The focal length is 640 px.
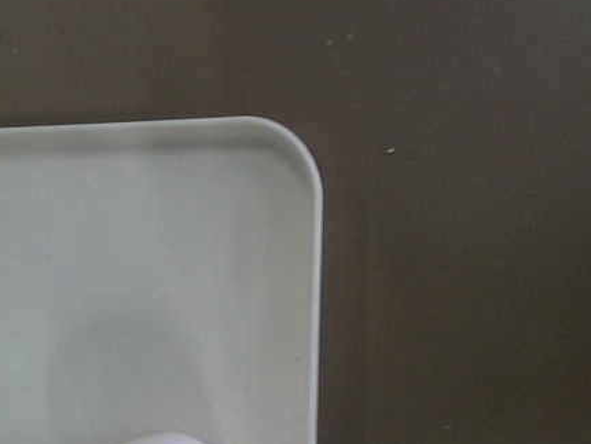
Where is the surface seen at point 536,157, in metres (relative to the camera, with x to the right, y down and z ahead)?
(0.091, -0.025, 0.240)

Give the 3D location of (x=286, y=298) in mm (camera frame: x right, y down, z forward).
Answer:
(-4, 32, 266)

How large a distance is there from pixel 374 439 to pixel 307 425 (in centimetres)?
2.7

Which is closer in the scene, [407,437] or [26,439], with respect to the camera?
[407,437]

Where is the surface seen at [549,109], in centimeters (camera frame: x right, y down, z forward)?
(9.6, -4.3, 23.9)

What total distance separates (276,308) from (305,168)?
0.197 ft

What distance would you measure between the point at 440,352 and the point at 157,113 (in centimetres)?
16.0

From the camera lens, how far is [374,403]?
257 mm

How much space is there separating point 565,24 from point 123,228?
203mm

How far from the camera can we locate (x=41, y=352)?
11.84 inches

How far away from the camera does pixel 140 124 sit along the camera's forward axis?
0.924 feet

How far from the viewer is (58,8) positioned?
303mm

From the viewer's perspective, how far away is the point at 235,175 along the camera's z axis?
27.3cm

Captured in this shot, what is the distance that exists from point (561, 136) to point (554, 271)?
0.051 metres

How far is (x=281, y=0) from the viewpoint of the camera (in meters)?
0.270

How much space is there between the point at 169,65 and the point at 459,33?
127 mm

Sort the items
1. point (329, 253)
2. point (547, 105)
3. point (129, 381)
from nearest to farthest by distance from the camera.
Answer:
point (547, 105)
point (329, 253)
point (129, 381)

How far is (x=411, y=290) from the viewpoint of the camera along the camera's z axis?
0.253 m

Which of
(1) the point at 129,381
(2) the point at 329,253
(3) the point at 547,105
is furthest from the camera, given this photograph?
(1) the point at 129,381

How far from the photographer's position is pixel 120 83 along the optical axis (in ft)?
0.959

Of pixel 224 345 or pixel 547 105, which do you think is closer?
pixel 547 105

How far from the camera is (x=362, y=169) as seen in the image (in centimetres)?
25.9

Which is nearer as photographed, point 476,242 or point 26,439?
point 476,242
